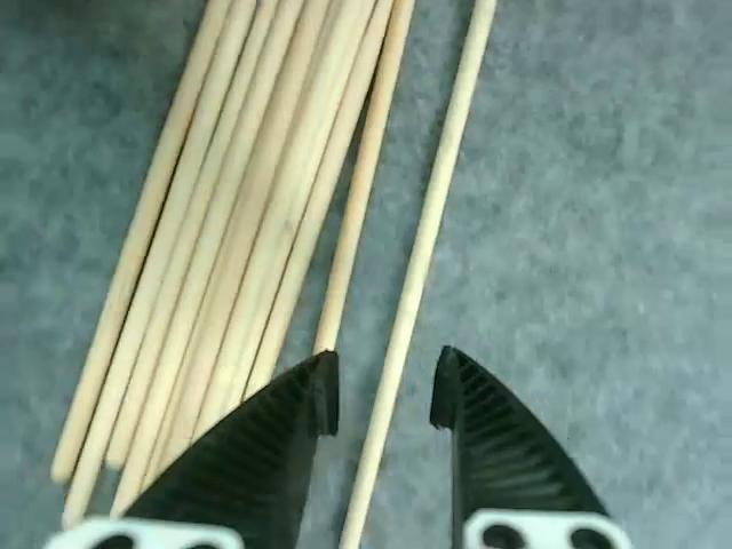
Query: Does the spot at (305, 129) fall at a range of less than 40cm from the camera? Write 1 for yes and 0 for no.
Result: 1
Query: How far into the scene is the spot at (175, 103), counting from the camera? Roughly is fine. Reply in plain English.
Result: The distance between the lens and the spot at (175, 103) is 15cm.
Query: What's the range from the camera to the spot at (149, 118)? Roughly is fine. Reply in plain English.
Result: The distance between the lens and the spot at (149, 118) is 15cm.
